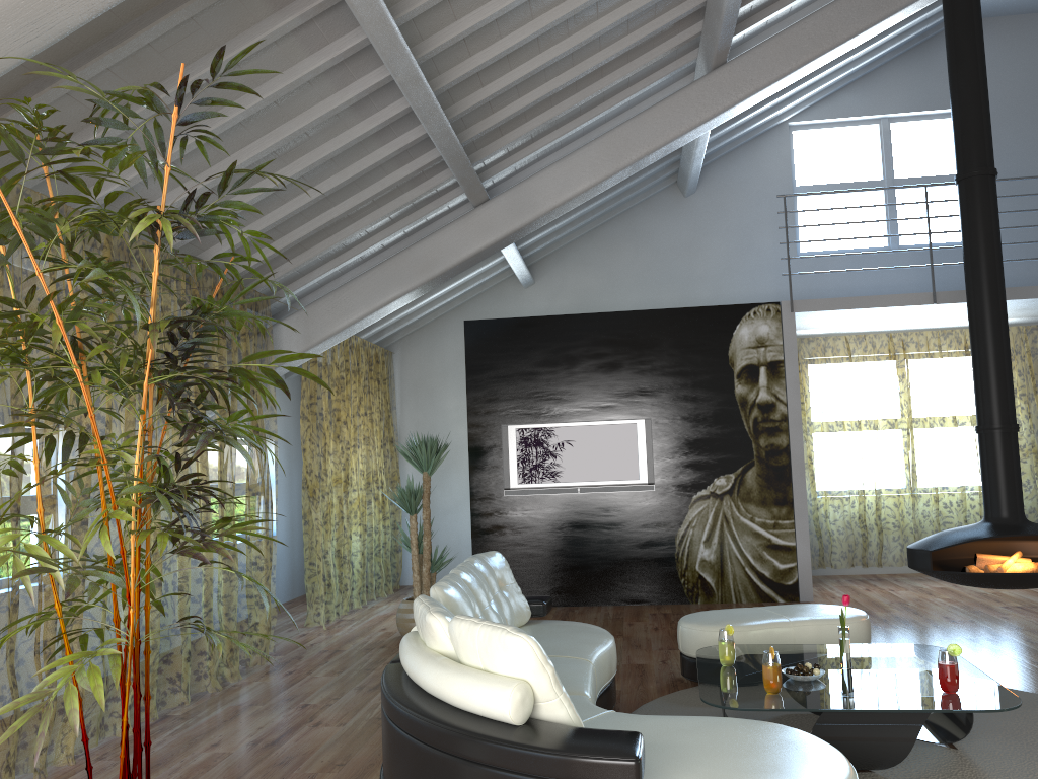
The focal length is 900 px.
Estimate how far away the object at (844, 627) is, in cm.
401.7
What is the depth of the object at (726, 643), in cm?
414.7
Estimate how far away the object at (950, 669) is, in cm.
354.8
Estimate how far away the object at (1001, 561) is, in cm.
567.5
